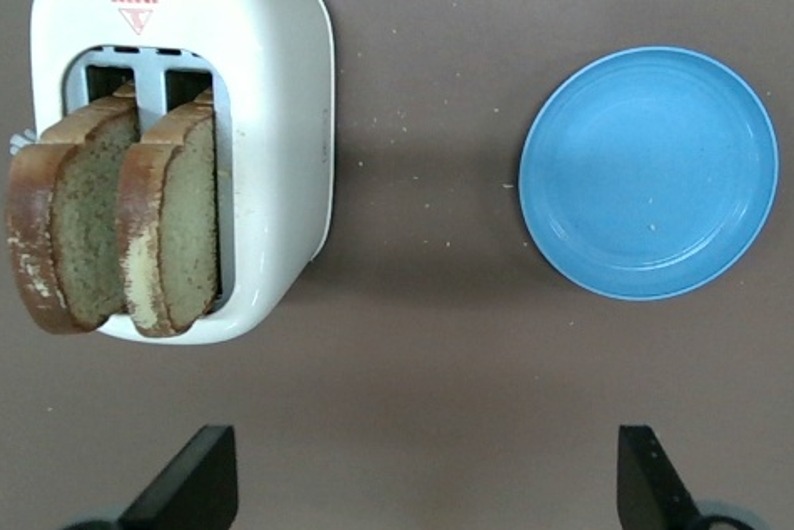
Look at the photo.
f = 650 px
Input: Based on the image, is the blue plate at pixel 649,163 less than 10 centimetres across? (yes/no)
Output: No
Input: Which way across the photo must the bread slice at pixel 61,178 be dragged so that it reaches the blue plate at pixel 649,163? Answer right or left.
Output: Right
Input: The bread slice is fixed in place. Closer to the camera or farther from it: which way does the blue plate at pixel 649,163 have to go to reach it?
Output: Closer
Input: In the displayed image, does the blue plate at pixel 649,163 lie down or up relative to the white toaster?
Output: Down
